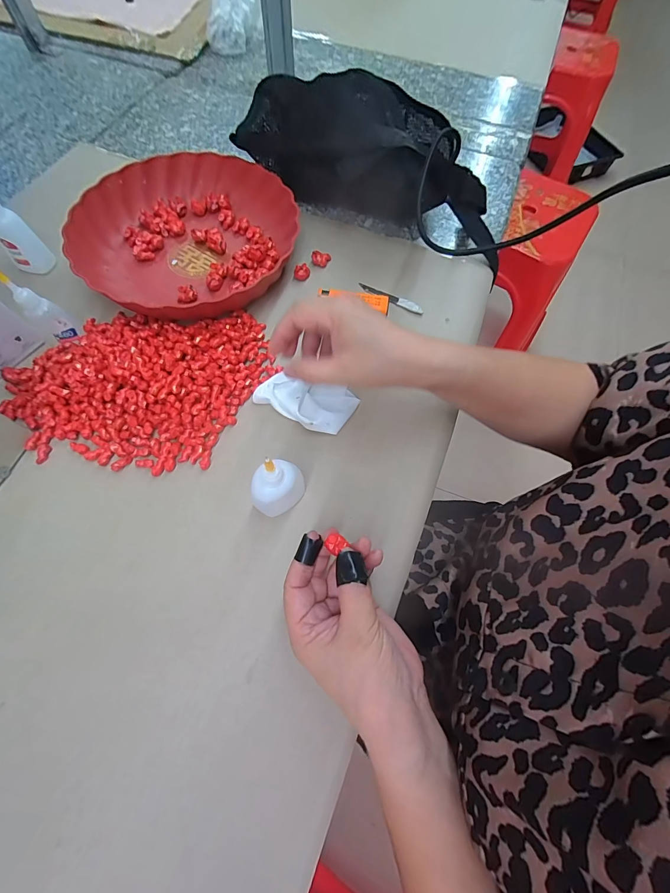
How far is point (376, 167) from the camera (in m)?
0.374
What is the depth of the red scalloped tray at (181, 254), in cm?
41.7
